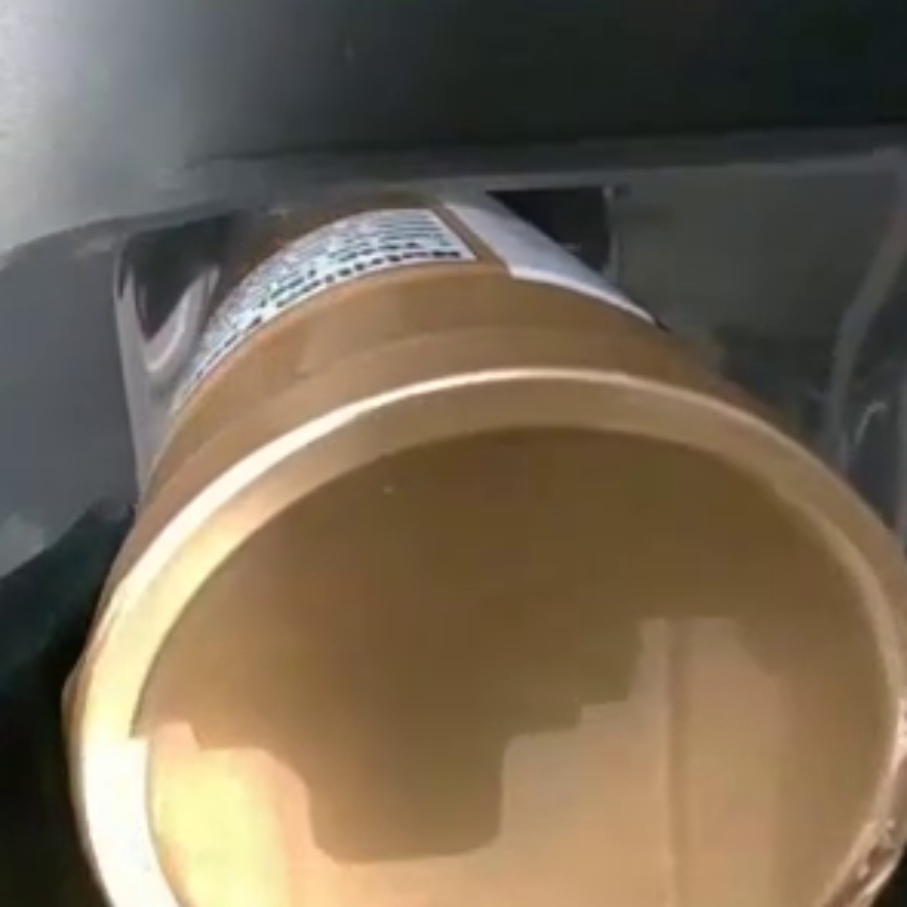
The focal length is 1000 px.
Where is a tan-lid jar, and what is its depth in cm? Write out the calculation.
Pixel: (502, 631)
Edge pixels: (118, 558), (905, 558)
Size in pixels = 905 − 118 = 787 px
Actual size ≈ 5.6 cm
Distance from the camera = focal length × actual size / size in pixels = 1000 × 5.6 / 787 = 7.1 cm
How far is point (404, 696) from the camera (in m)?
0.072
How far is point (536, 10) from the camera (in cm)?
16.7
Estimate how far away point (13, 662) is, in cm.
6.9
